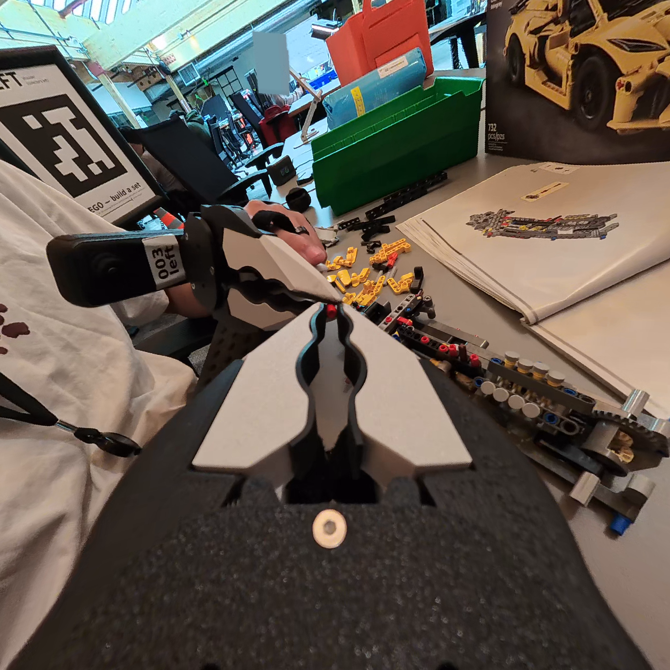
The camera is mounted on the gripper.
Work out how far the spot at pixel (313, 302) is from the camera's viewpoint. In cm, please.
16.4 centimetres
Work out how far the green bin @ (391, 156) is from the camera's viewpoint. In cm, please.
46.9 centimetres
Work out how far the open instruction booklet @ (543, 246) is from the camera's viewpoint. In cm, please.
26.9 centimetres
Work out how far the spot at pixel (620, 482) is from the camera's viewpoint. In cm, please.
14.8 centimetres
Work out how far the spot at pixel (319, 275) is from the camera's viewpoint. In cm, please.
15.8 centimetres
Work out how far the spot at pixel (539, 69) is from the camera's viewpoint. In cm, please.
33.8 centimetres
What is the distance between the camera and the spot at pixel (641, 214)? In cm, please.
23.1 centimetres
